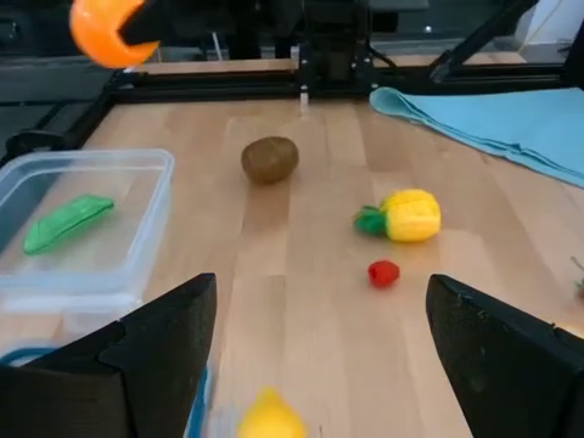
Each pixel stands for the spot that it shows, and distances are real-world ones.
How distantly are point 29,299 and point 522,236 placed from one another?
1.442ft

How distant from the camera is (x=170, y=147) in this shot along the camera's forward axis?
20.47 inches

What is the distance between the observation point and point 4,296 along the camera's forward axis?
30.5cm

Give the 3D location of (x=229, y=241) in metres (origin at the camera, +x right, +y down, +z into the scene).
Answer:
(-0.061, 0.022, 0.383)

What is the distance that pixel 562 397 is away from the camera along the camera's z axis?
0.060 m

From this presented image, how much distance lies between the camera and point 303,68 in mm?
635

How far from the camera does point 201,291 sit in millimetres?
91

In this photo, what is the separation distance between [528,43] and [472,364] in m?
3.206

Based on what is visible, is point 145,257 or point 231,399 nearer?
point 231,399

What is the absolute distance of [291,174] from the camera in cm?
46.4

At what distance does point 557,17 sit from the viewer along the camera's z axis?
8.000ft

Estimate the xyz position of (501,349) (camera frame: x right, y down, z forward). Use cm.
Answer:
(4.0, 2.5, 7.4)

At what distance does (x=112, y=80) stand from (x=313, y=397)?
0.609 m

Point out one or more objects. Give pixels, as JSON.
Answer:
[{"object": "clear tub", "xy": [41, 231]}]

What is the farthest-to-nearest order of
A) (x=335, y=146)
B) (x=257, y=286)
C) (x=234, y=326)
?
(x=335, y=146)
(x=257, y=286)
(x=234, y=326)

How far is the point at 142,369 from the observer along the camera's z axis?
0.063 metres

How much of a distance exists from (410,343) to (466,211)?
0.176m
